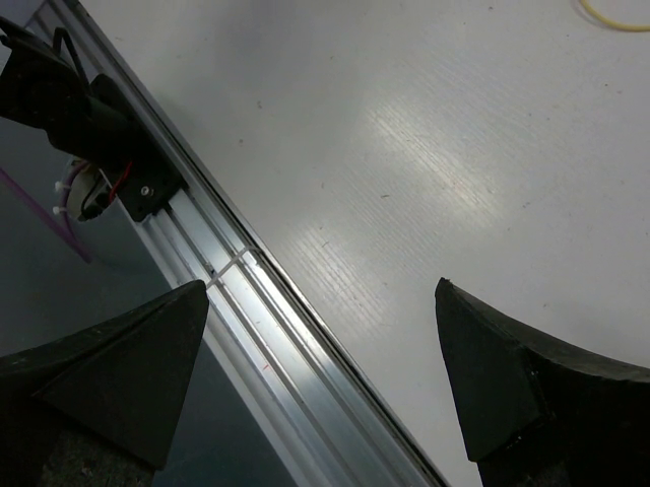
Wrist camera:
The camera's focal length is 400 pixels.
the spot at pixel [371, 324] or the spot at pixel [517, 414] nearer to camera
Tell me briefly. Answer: Closer: the spot at pixel [517, 414]
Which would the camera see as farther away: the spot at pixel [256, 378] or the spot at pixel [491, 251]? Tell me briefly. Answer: The farther one is the spot at pixel [256, 378].
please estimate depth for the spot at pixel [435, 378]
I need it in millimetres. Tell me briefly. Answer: Approximately 299 mm.
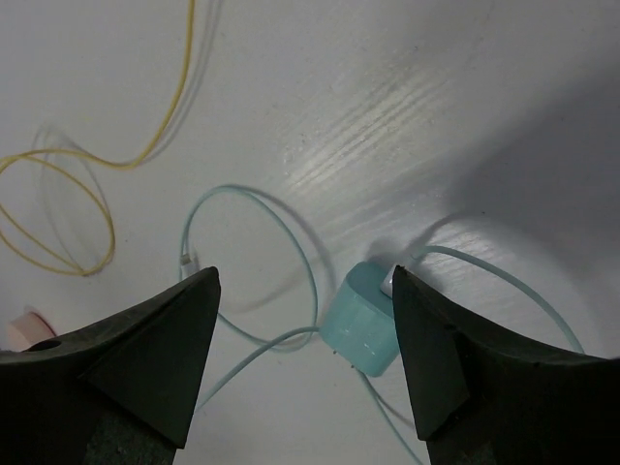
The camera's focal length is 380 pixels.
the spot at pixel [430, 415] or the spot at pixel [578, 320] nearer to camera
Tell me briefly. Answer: Closer: the spot at pixel [430, 415]
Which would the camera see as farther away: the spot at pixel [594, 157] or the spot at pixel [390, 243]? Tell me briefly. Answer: The farther one is the spot at pixel [390, 243].
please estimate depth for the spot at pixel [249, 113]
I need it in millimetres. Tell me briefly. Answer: Approximately 205 mm.
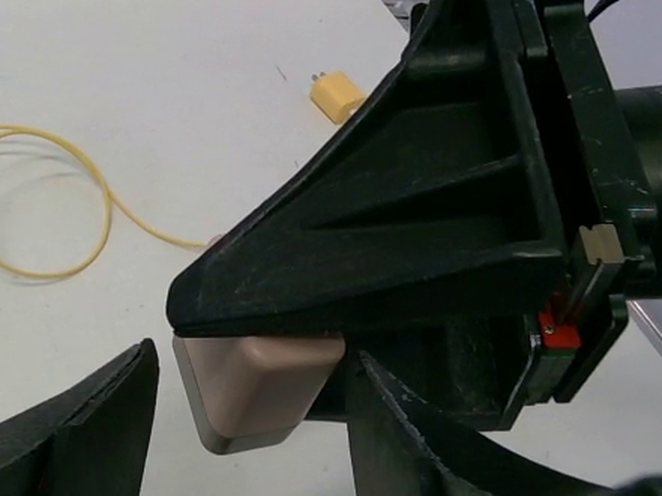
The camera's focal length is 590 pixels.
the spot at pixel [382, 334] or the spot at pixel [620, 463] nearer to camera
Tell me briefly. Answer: Closer: the spot at pixel [382, 334]
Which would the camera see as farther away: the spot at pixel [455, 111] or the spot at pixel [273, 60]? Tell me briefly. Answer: The farther one is the spot at pixel [273, 60].
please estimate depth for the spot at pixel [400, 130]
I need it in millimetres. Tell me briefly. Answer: Approximately 142 mm.
